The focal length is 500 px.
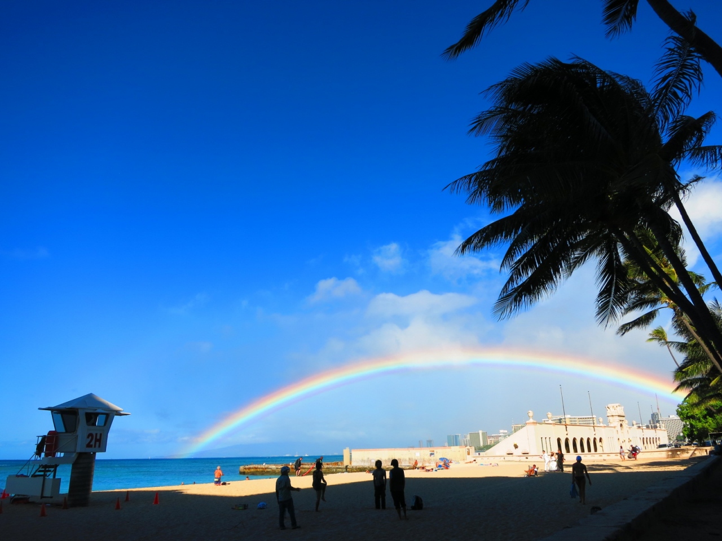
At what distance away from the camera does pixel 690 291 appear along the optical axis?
1066 centimetres

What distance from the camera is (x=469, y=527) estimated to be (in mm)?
10891

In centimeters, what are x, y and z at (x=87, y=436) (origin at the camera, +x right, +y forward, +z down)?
(-964, 1772, 585)

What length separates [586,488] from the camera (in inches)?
722

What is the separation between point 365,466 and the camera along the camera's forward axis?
51594 millimetres

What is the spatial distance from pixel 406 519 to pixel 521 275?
680cm

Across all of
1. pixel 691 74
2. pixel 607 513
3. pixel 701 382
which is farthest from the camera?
pixel 701 382

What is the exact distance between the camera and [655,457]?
133 ft

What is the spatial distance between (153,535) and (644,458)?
134 feet

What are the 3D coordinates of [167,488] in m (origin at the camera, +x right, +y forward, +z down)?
(-10.65, 27.75, 12.02)

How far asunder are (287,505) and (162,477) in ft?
257

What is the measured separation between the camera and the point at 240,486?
2675 centimetres

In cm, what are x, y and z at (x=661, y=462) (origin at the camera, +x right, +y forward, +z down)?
(1994, 3334, 1276)

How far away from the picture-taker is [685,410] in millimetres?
58656

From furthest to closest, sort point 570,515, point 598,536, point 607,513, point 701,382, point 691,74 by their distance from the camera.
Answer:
point 701,382, point 570,515, point 691,74, point 607,513, point 598,536

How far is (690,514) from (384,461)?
45.5 metres

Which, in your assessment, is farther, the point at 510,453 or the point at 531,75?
the point at 510,453

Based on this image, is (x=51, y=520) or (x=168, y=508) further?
(x=168, y=508)

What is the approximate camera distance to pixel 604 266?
548 inches

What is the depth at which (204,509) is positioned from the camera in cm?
1677

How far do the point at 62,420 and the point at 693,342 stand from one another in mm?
31738

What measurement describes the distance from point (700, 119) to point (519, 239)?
4489 millimetres

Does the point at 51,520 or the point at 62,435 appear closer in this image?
the point at 51,520
